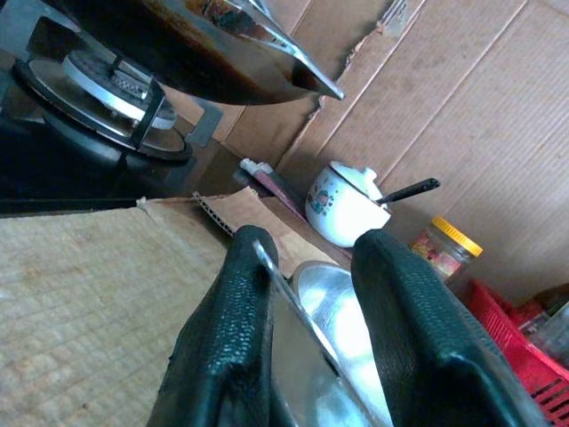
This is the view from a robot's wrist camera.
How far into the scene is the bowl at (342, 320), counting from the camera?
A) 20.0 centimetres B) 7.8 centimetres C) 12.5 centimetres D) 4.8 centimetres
A) 20.0 centimetres

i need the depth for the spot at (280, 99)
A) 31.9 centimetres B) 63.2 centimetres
A) 31.9 centimetres

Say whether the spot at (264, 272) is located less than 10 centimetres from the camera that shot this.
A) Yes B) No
A) Yes

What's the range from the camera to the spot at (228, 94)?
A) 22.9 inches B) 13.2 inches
B) 13.2 inches

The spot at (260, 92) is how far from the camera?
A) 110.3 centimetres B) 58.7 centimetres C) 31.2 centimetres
C) 31.2 centimetres

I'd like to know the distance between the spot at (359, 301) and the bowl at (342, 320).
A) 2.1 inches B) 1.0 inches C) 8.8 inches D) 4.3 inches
D) 4.3 inches

